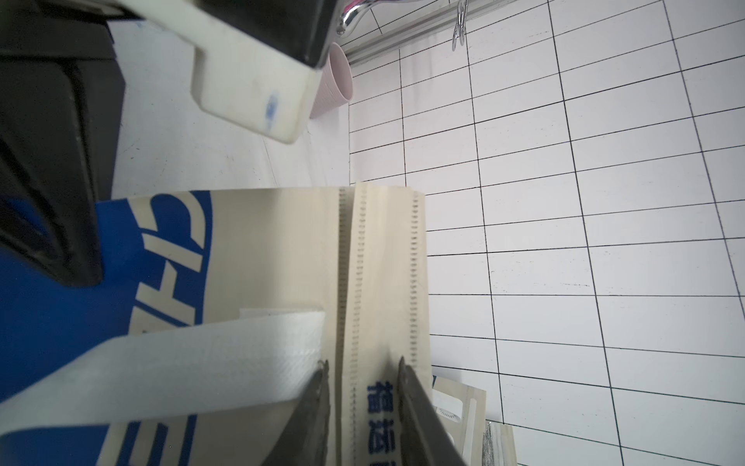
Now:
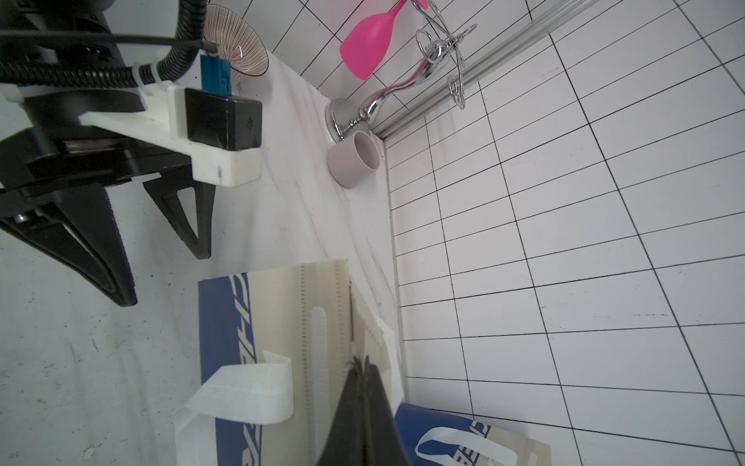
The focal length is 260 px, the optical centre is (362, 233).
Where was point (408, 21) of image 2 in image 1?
out of view
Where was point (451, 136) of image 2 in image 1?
[427, 80]
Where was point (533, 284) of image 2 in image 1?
[487, 250]
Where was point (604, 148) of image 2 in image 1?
[572, 128]
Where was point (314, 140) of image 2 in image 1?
hidden
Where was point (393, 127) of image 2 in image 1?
[362, 52]
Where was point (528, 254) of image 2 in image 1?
[486, 221]
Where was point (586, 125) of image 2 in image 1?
[561, 101]
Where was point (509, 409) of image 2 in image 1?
[448, 358]
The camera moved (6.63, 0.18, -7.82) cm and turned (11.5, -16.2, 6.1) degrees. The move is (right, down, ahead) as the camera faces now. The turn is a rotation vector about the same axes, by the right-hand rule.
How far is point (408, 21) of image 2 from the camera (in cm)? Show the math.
Match in image 1: out of view, so can't triangulate
Depth ≈ 58.5 cm
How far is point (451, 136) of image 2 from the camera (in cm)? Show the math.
Match in image 1: (427, 80)
Lens distortion: small, but non-square pixels can throw off triangulation
Depth ≈ 70.6 cm
